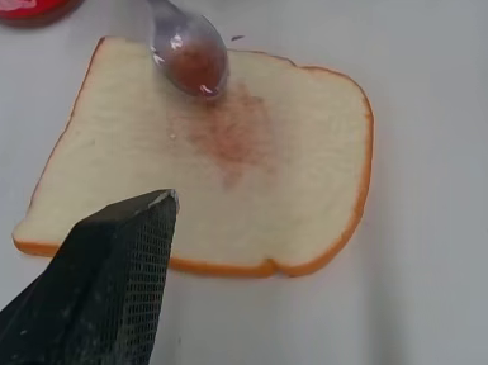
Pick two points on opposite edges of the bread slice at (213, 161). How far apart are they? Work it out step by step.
Physical size ≈ 14.0 cm
Edges: (56, 143), (370, 179)
Size in pixels = √((370 - 56)² + (179 - 143)²) = 316 px
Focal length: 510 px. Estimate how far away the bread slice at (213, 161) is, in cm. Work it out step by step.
Depth = focal length · physical size / size in pixels = 510 · 14.0 / 316 = 22.6 cm
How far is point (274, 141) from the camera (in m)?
0.215
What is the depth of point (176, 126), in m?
0.220
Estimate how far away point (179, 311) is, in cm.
19.4
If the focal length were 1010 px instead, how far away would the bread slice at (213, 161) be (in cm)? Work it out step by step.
Depth = focal length · physical size / size in pixels = 1010 · 14.0 / 316 = 44.7 cm
